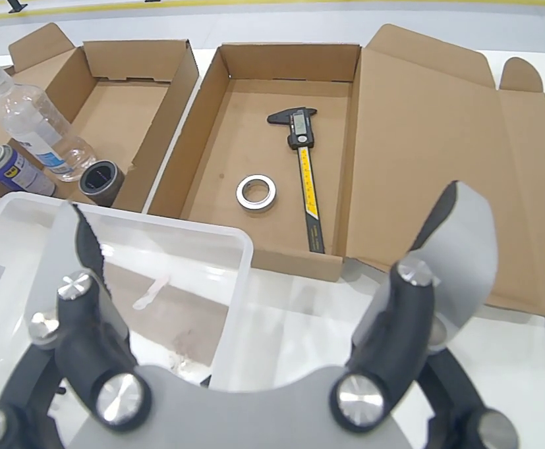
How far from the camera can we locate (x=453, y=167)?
0.361m

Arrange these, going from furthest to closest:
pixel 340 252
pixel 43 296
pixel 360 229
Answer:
pixel 340 252
pixel 360 229
pixel 43 296

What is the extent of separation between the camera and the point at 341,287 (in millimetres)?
353

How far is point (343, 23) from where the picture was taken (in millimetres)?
1812

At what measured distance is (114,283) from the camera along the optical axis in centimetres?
37.4

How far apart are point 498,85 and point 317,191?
12.62 inches

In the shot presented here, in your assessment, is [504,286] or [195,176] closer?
[504,286]

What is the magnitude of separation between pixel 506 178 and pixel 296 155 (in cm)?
25.0

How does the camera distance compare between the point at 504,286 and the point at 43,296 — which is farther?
the point at 504,286

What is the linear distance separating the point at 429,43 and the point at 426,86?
0.265 feet

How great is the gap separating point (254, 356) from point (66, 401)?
205 millimetres

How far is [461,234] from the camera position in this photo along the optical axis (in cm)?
9.1

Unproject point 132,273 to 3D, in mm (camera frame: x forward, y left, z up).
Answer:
(376, 169, -60)

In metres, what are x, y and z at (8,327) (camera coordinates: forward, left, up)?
(0.350, 0.311, -0.125)

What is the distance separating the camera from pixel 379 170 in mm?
339

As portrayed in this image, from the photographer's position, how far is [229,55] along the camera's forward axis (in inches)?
18.23

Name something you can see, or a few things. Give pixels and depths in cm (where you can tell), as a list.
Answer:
- silver ring (255, 191)
- yellow-and-black caliper (302, 143): 41.9 cm

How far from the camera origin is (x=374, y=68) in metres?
0.403
